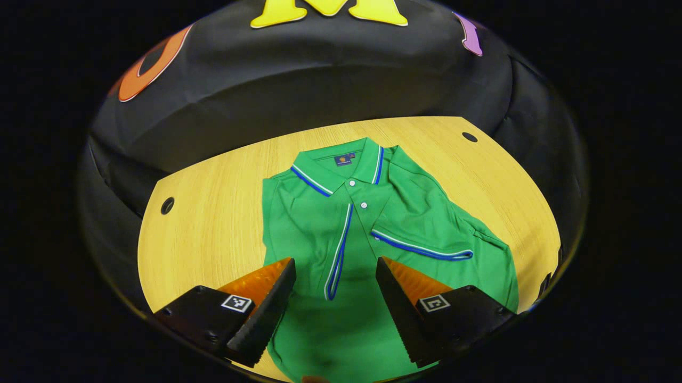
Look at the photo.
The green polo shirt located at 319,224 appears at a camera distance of 22.8 cm.
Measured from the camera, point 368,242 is 21.3 cm away.
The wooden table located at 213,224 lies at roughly 23.3 cm from the camera.
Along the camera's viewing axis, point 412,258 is 19.9 cm out.
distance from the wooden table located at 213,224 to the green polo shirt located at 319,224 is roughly 19.2 cm
